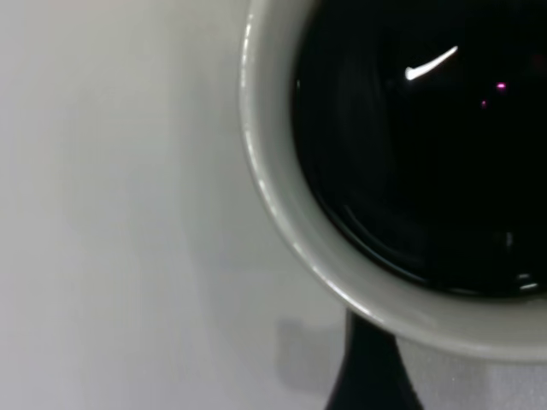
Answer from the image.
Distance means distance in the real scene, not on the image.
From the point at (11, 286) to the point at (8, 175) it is 4.9 cm.
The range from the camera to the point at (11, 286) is 23.1 cm.
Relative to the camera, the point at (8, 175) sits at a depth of 22.5 cm.
